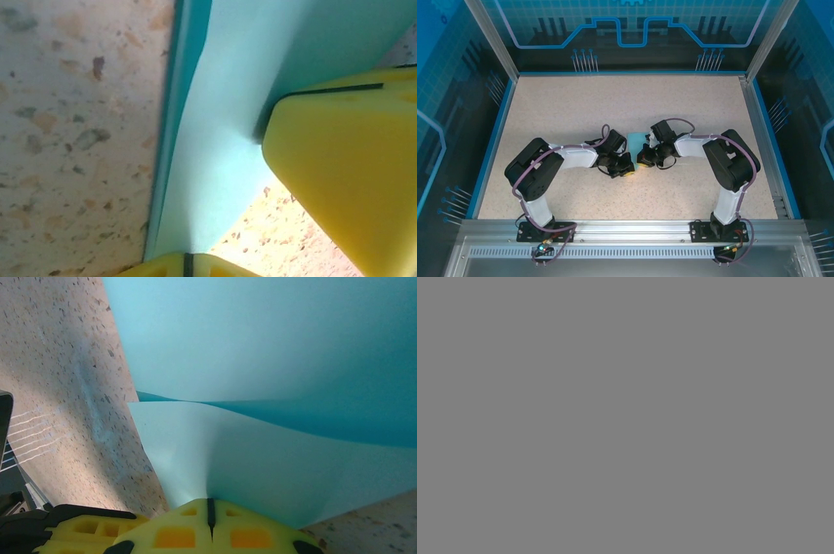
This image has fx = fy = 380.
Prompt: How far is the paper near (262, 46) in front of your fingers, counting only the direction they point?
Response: 0.006 meters

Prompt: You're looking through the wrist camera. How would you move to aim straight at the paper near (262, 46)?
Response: 0.014 meters to the right; 0.055 meters up

